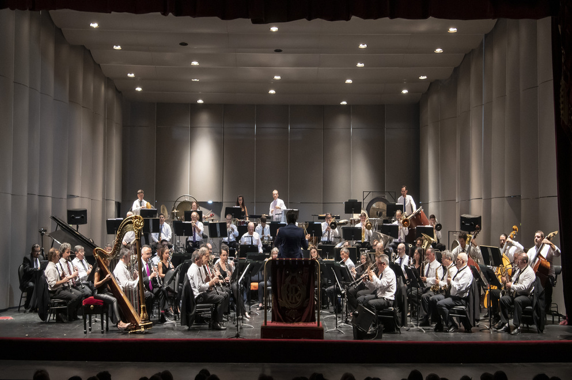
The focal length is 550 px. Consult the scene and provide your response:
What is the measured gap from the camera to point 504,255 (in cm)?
1005

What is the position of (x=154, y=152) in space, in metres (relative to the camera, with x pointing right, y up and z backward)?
(-4.50, 1.29, -18.92)

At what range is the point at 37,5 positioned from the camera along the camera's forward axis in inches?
238

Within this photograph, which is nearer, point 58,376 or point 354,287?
point 58,376

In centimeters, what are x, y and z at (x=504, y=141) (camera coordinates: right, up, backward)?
(466, 102, -1180)

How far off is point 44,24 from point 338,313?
28.4 feet

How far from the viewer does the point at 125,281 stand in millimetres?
8344

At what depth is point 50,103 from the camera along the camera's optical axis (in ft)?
39.7

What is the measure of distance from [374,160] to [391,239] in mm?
5148

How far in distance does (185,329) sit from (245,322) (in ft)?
3.63

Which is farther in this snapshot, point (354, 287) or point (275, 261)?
point (354, 287)

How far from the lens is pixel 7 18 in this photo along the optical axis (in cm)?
1021

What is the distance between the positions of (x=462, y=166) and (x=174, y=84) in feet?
28.8

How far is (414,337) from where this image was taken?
808 cm

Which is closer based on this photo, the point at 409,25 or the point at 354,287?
the point at 354,287

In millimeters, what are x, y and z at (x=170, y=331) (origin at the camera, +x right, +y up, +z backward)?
(-1747, -2153, -8406)

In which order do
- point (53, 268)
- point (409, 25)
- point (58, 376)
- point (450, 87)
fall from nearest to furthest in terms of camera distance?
point (58, 376), point (53, 268), point (409, 25), point (450, 87)

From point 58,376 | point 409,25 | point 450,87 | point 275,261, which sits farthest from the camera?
point 450,87

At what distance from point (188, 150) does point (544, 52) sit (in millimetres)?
12249

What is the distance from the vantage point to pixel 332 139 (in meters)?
19.3

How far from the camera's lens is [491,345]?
6684 millimetres

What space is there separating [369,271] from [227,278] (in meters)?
2.41

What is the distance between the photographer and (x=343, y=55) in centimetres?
1416
